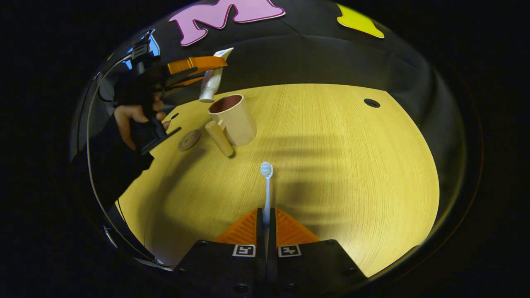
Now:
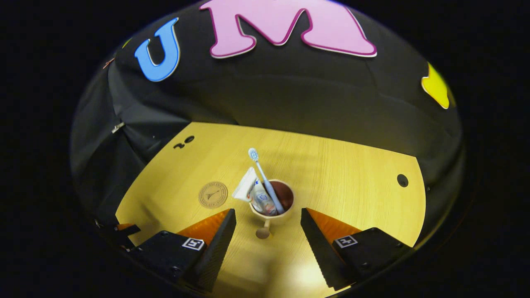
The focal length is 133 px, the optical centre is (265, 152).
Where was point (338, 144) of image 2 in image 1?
[295, 86]
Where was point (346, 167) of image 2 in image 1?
[303, 97]
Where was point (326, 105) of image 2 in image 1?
[269, 55]
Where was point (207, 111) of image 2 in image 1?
[186, 89]
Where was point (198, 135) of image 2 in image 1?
[181, 111]
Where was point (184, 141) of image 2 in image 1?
[170, 118]
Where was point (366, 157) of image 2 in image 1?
[325, 91]
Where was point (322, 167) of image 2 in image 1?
[279, 101]
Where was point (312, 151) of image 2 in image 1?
[271, 94]
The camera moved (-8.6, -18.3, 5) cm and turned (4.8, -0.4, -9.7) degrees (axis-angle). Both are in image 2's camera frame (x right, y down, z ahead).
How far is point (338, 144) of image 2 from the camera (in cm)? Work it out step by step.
Match in image 1: (295, 86)
Lens distortion: too large to triangulate
Depth: about 39.4 cm
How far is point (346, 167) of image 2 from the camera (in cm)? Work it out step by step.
Match in image 1: (303, 97)
Lens distortion: too large to triangulate
Depth: about 32.7 cm
